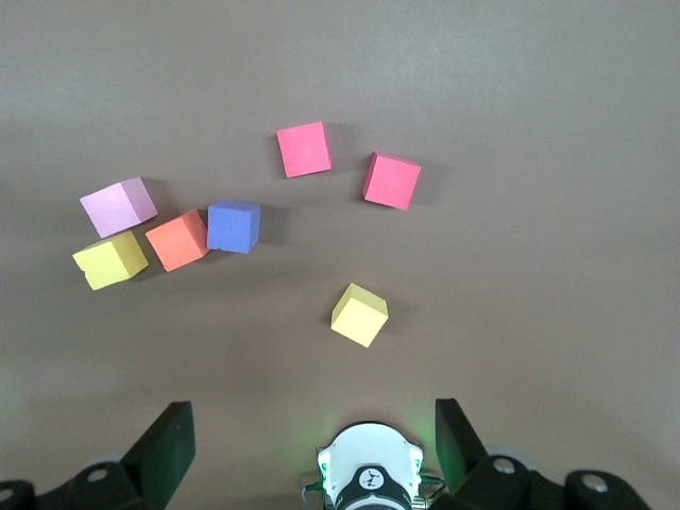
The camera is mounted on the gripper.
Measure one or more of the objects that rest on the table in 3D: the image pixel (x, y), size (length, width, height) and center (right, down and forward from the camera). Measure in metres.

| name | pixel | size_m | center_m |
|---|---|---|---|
| pink cube | [123, 205] | [0.071, 0.059, 0.058] | [-0.305, -0.070, 0.581] |
| blue cube | [233, 225] | [0.066, 0.064, 0.059] | [-0.146, -0.045, 0.585] |
| orange cube | [180, 241] | [0.067, 0.062, 0.057] | [-0.224, -0.025, 0.595] |
| yellow cube | [118, 258] | [0.072, 0.062, 0.059] | [-0.330, 0.004, 0.606] |
| yellow cube | [360, 313] | [0.072, 0.069, 0.058] | [0.027, 0.083, 0.623] |

